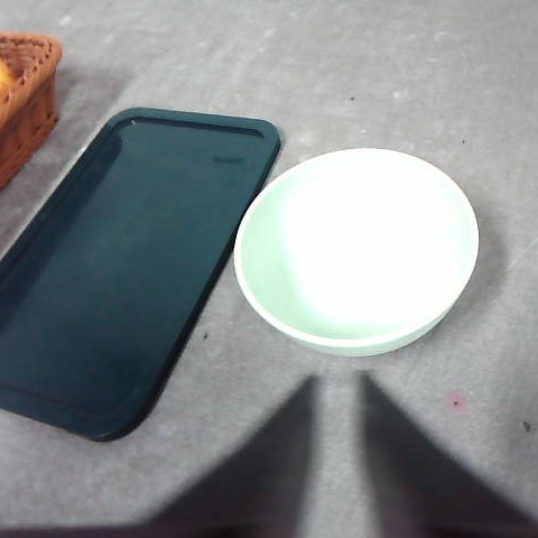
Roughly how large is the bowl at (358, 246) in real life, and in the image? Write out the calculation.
Physical size ≈ 13.4 cm
Edges: (262, 191), (452, 305)
Size in the image = √((452 − 262)² + (305 − 191)²) = 222 px
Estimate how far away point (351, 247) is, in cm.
35.0
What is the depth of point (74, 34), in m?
0.549
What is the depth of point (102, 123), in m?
0.454
